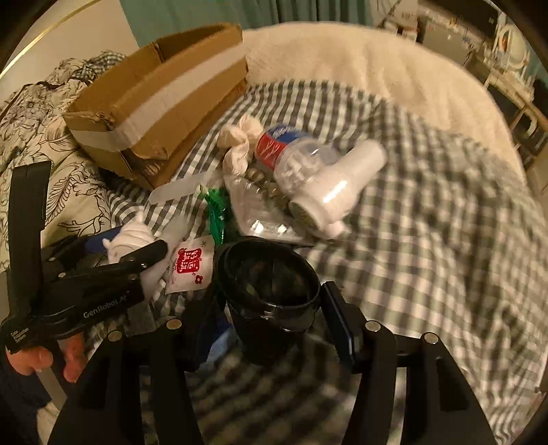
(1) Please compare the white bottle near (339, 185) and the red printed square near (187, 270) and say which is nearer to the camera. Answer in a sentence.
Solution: The white bottle is closest.
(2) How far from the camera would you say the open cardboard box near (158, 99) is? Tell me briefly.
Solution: 173 mm from the camera.
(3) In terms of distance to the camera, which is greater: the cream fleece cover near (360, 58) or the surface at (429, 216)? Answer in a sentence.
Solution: That's the cream fleece cover near (360, 58).
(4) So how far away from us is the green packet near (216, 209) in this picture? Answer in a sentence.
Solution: Its depth is about 198 mm.
